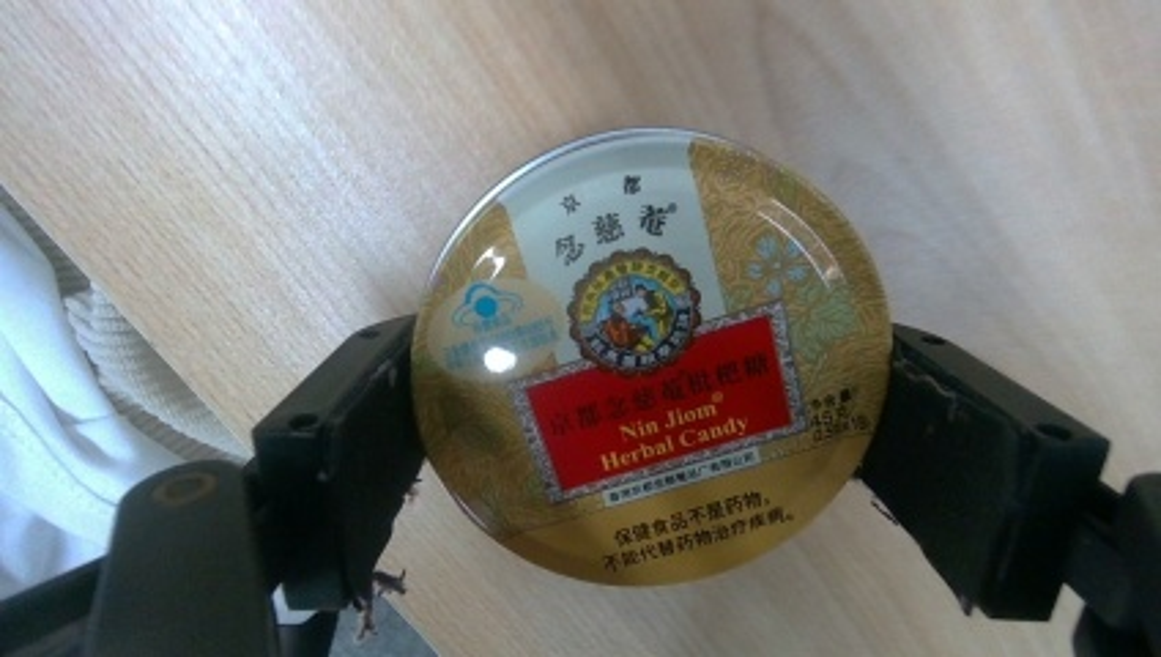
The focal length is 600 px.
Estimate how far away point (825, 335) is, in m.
0.08
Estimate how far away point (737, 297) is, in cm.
7.8
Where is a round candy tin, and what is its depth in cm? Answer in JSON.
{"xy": [650, 349], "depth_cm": 8.0}
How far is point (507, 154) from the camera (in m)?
0.11
